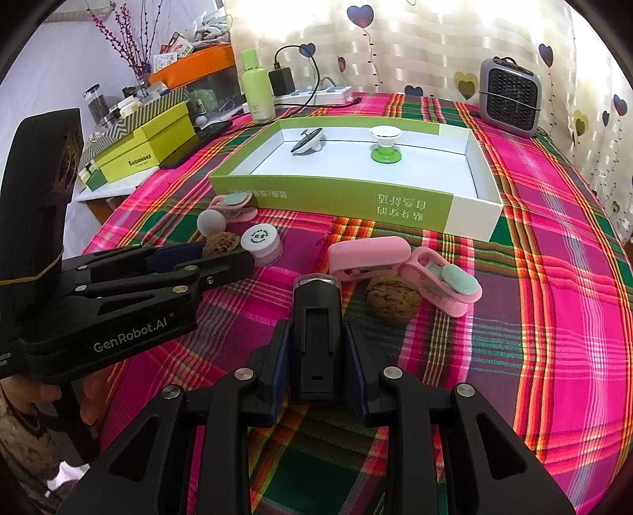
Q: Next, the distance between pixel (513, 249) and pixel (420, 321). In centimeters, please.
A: 10.0
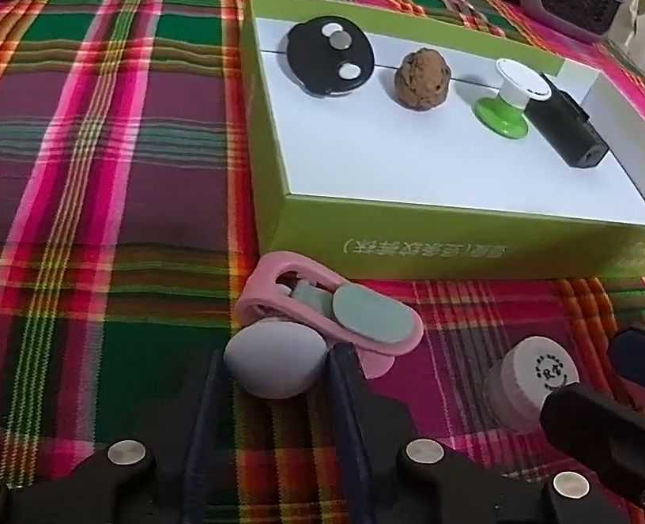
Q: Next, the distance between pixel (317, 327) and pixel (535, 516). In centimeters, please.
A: 7.1
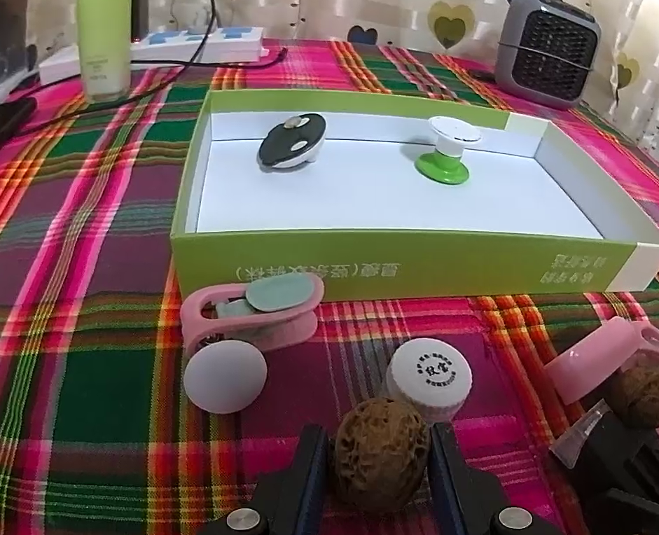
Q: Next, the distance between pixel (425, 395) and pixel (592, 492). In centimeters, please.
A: 6.7
